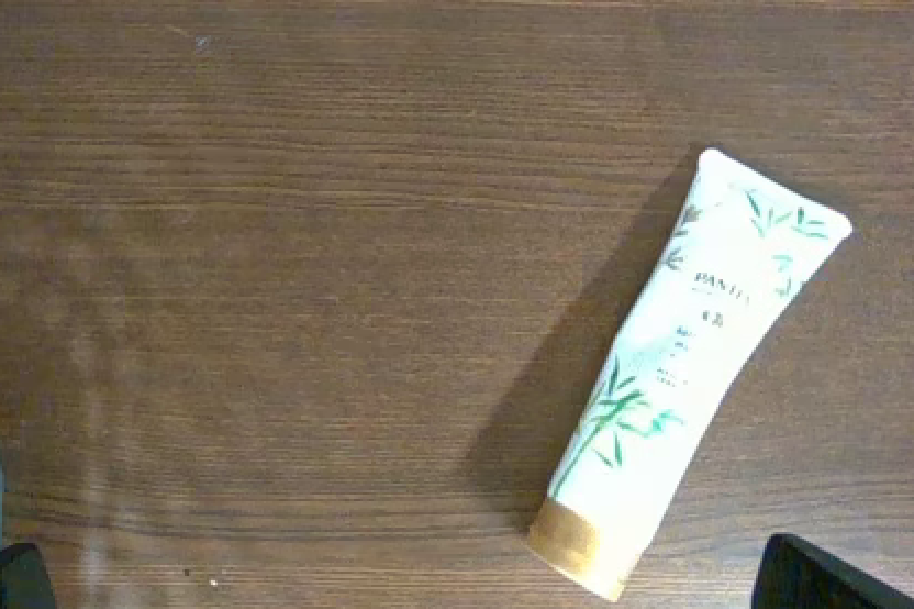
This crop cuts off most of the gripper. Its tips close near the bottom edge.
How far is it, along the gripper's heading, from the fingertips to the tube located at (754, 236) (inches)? 10 in
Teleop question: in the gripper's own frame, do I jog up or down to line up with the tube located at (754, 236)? down
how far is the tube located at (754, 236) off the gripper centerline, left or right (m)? right 0.16 m
